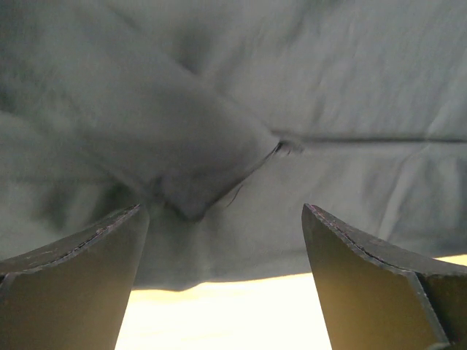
The side offset from the fingertips to the cloth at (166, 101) works out to 0.03 meters to the left.
Depth-wise, along the approach, the cloth lies in front of the fingers by 0.04 meters.
